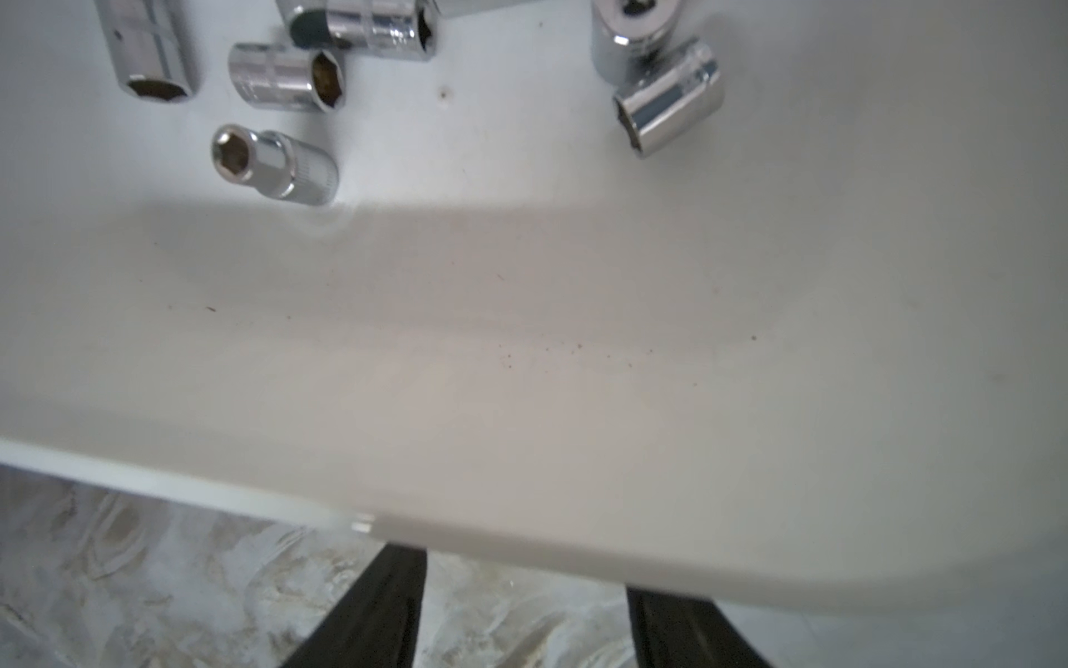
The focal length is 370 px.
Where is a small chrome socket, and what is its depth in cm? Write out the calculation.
Pixel: (265, 161)
Edge pixels: (262, 194), (286, 135)
Span in pixels = √((286 - 262)² + (194 - 135)²) = 64 px
Physical span ≈ 1.6 cm
Distance = focal length · physical span / span in pixels = 370 · 1.6 / 64 = 9.2 cm
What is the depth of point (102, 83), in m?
0.118
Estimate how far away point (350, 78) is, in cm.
11.2
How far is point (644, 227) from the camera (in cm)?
10.5
